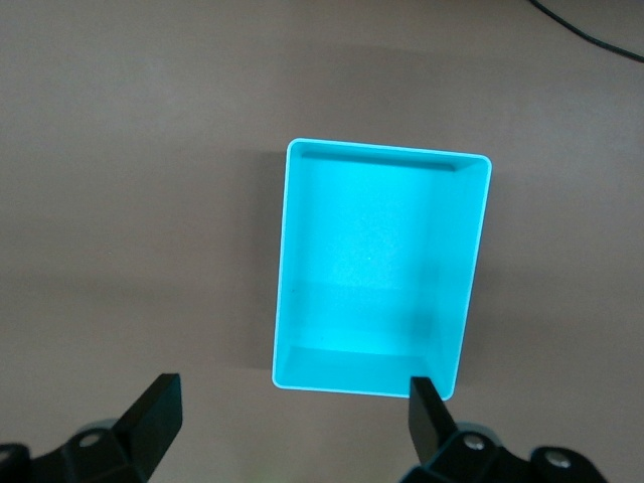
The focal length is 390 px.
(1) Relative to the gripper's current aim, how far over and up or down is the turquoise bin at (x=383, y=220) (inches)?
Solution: It needs 4.0 inches to the right and 1.8 inches up.
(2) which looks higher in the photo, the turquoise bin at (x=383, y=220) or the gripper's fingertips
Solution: The turquoise bin at (x=383, y=220) is higher in the photo.
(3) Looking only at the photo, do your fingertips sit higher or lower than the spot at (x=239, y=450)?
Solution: In the photo, the fingertips appear higher than the spot at (x=239, y=450).
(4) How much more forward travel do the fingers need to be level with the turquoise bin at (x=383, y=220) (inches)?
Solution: It's 16.3 inches.
